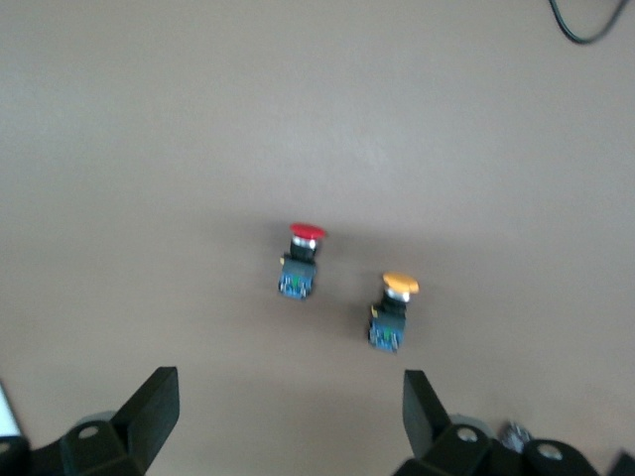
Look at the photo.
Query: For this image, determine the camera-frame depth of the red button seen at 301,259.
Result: Approximately 0.419 m.
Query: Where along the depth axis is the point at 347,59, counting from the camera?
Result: Approximately 0.407 m.
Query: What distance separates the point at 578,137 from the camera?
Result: Approximately 0.399 m.
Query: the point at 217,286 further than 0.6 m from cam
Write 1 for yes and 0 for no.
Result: 0
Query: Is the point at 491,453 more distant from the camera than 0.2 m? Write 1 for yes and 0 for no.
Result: 0
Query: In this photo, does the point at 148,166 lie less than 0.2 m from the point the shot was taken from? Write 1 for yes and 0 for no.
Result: 0
